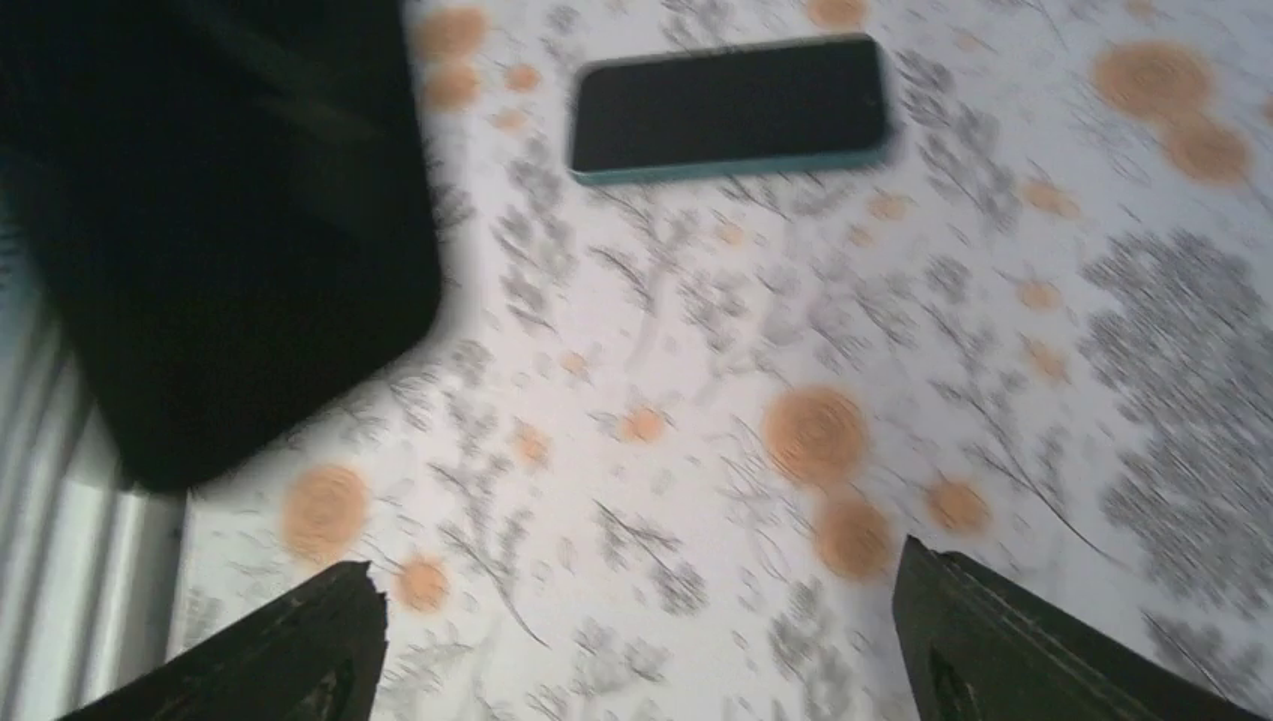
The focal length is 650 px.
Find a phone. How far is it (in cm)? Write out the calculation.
Pixel: (761, 108)
Opposite edges: (573, 129), (885, 98)
Size in the image = √((885 - 573)² + (129 - 98)²) = 314 px
Actual size ≈ 14.4 cm
Depth = focal length × actual size / size in the image = 650 × 14.4 / 314 = 29.8 cm
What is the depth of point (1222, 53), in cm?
27.9
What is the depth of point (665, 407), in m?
0.261
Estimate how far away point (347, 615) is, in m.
0.086
